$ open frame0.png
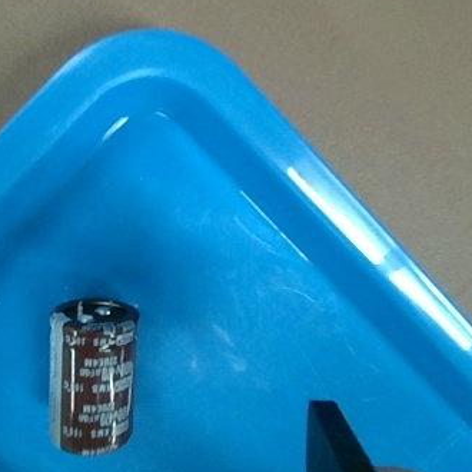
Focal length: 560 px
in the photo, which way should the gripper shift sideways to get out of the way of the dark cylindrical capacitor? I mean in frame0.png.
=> right
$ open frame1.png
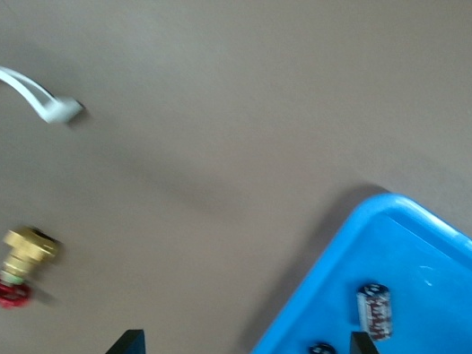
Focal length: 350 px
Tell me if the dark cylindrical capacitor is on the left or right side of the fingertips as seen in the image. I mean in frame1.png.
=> right
